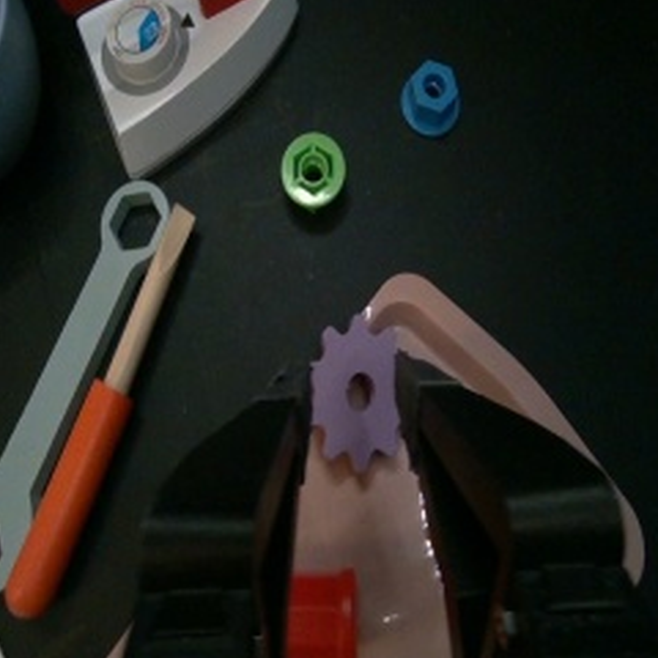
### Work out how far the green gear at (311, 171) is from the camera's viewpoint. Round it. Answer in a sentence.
From the lens, the green gear at (311, 171) is about 23 cm away.

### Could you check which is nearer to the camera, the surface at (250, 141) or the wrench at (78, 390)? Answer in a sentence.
Looking at the surface at (250, 141) and the wrench at (78, 390), the camera sits closer to the wrench at (78, 390).

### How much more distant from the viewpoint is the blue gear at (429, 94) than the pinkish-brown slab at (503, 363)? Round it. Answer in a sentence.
The range offset of the blue gear at (429, 94) beyond the pinkish-brown slab at (503, 363) is 4 cm.

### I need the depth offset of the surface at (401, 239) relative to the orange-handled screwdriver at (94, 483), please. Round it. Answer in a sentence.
The offset in depth of the surface at (401, 239) relative to the orange-handled screwdriver at (94, 483) is 4 cm.

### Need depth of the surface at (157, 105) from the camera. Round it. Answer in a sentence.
The surface at (157, 105) appears at a camera distance of 22 cm.

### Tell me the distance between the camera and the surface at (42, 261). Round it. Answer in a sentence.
The camera sees the surface at (42, 261) at a depth of 23 cm.

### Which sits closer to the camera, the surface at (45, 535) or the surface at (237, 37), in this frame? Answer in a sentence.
Of the surface at (45, 535) and the surface at (237, 37), nearest the camera position is the surface at (45, 535).

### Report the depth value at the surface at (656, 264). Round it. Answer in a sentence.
From the viewpoint of this photo, the surface at (656, 264) is 22 cm away.

